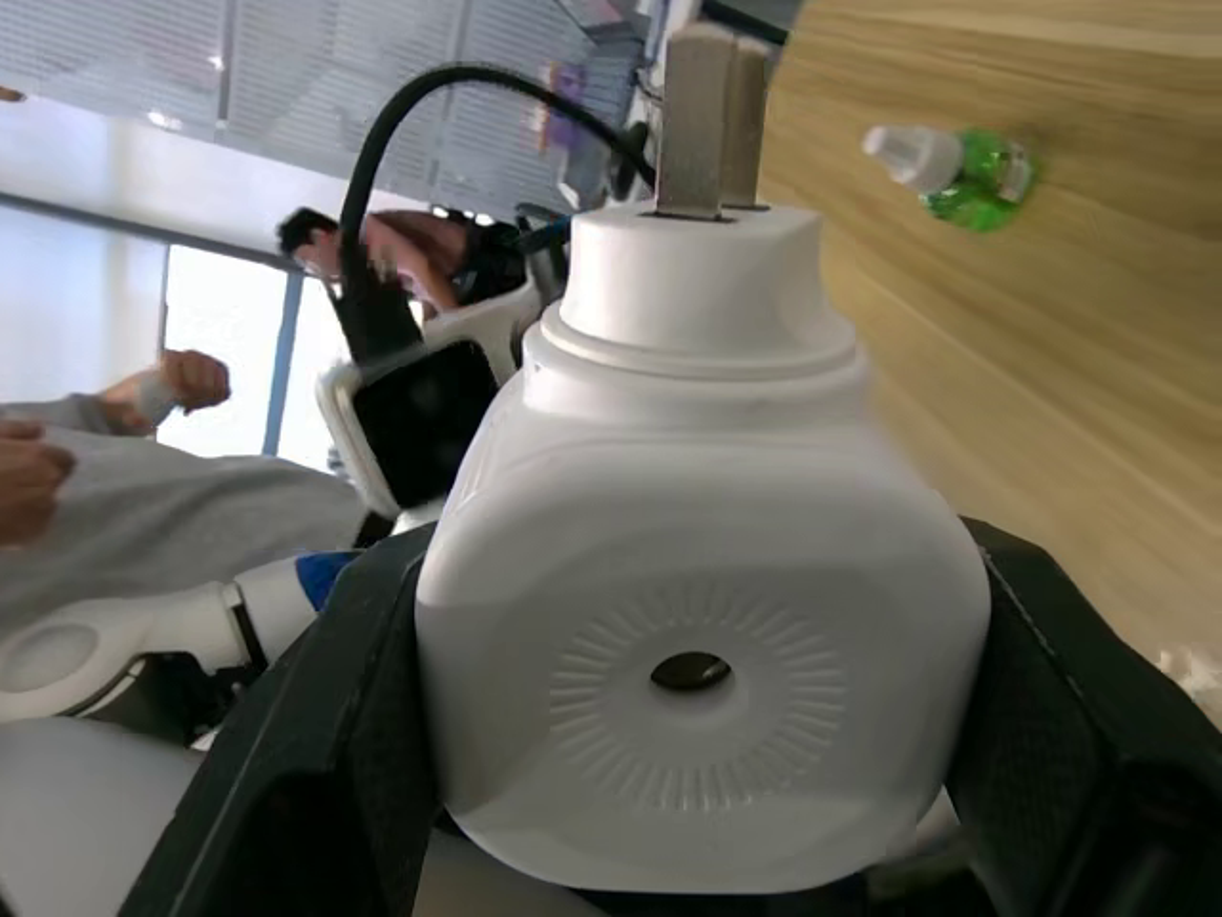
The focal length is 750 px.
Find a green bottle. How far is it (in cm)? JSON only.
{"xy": [969, 176], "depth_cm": 34.6}
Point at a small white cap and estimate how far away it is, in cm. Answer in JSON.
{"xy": [923, 157], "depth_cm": 33.8}
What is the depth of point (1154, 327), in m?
0.290
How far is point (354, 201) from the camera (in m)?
0.201
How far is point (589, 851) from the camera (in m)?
0.083
